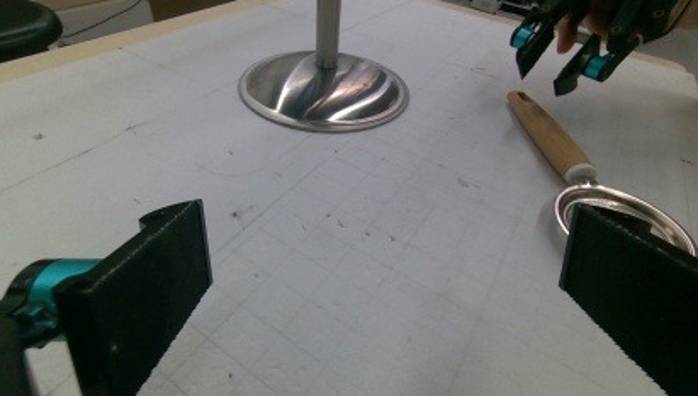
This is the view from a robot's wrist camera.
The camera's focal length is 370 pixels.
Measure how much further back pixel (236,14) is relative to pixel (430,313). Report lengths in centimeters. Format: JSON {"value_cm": 27.5}
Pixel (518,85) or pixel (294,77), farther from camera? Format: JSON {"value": "pixel (518,85)"}
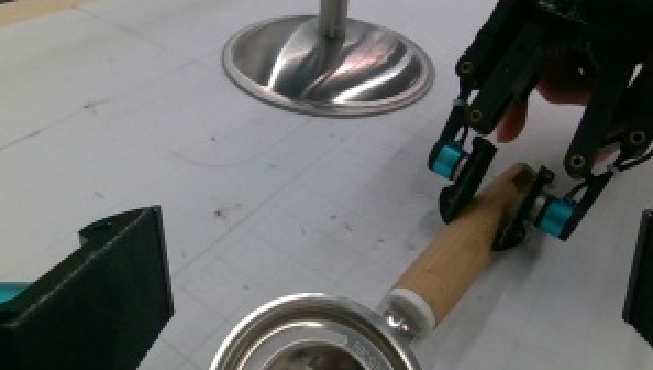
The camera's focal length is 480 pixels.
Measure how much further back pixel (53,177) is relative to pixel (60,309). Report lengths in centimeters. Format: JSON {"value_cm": 17.0}
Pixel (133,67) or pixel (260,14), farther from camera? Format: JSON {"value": "pixel (260,14)"}
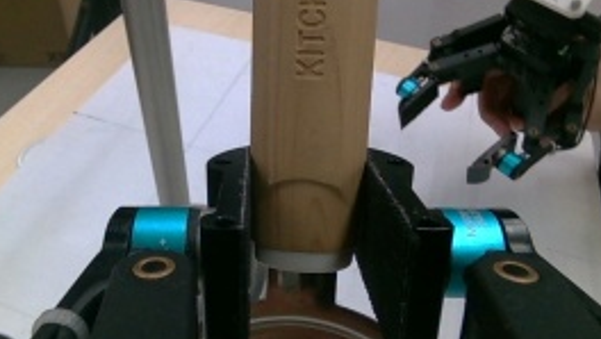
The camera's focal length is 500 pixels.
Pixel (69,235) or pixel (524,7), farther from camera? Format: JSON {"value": "pixel (69,235)"}
